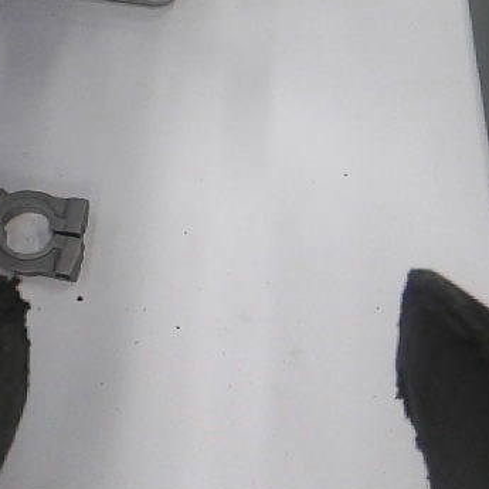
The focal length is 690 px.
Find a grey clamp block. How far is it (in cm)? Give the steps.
Position in the image: (57, 260)
Endpoints: (21, 274), (34, 192)
Apparent span = √((34 - 21)² + (274 - 192)²) = 83 px
Real span ≈ 4.2 cm
Depth = focal length × real span / apparent span = 690 × 4.2 / 83 = 34.9 cm
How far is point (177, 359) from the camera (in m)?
0.322
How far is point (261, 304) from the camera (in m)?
0.337
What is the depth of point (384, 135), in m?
0.390
